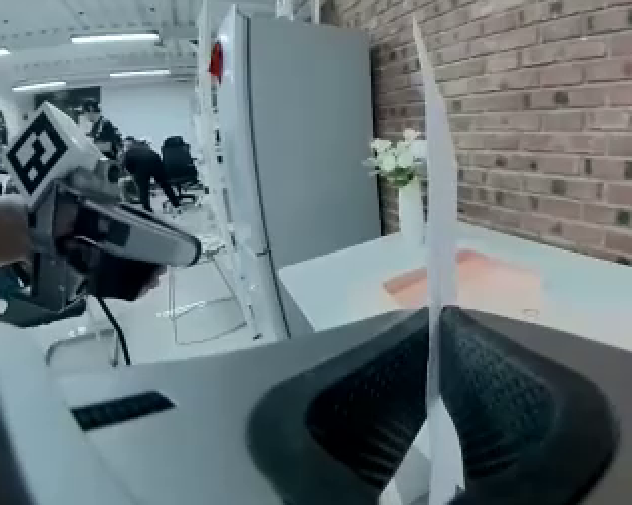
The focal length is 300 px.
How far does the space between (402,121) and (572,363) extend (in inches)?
48.23

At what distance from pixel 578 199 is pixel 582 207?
0.02 m

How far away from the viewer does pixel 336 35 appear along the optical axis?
1016 mm

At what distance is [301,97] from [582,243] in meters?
1.04

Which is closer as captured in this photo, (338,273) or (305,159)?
(338,273)

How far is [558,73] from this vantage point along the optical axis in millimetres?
471

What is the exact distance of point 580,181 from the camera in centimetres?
52.3

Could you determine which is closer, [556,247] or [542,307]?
[542,307]

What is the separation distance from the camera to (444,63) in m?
0.81

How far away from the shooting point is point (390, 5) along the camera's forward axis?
0.97 m

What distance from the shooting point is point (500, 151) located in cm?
72.3

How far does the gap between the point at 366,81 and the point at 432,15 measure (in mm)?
401

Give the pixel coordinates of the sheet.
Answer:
(434,241)

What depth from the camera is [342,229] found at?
1.29 meters

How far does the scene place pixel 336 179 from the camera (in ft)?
3.99

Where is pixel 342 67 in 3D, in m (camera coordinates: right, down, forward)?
(0.058, -0.716, 1.071)

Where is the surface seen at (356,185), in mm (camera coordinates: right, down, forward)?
(157, -274, 1257)

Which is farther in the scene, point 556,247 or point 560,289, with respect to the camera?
point 556,247
